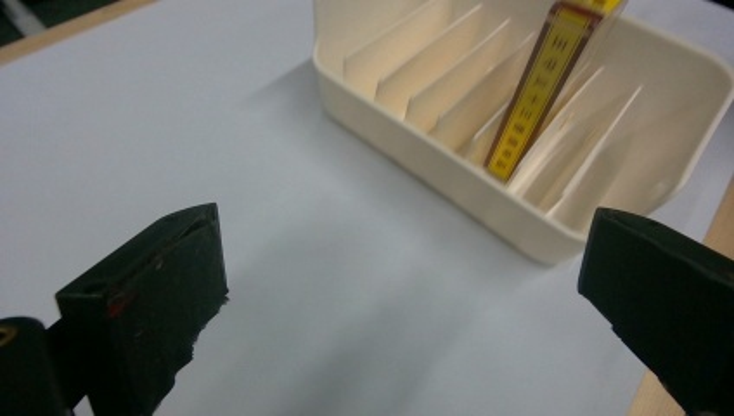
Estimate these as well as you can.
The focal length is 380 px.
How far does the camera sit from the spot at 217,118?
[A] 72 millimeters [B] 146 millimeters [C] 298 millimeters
C
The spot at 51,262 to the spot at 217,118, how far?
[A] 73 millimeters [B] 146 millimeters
B
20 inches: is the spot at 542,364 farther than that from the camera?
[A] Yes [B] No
B
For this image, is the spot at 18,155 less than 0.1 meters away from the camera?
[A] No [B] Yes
A
